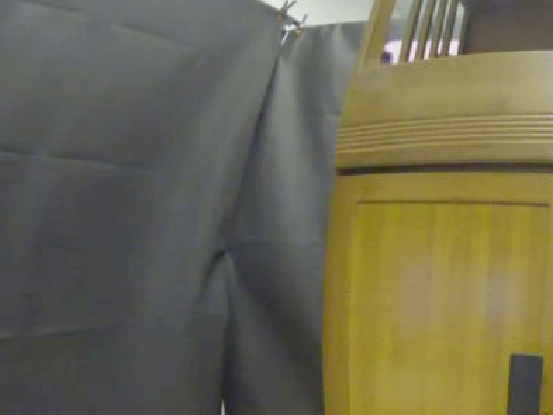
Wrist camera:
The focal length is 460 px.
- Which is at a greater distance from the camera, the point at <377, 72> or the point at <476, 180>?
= point at <377, 72>
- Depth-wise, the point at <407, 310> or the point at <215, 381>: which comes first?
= point at <407, 310>
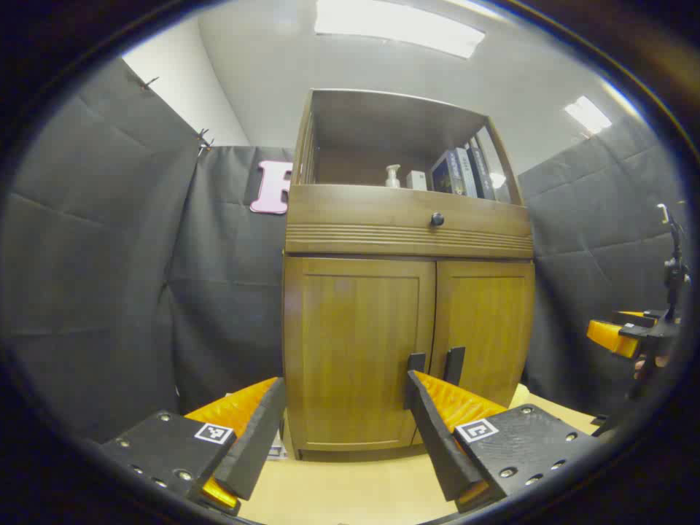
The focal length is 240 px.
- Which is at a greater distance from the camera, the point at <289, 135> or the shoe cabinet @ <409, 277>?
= point at <289, 135>
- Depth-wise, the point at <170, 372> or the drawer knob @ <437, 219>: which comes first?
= drawer knob @ <437, 219>
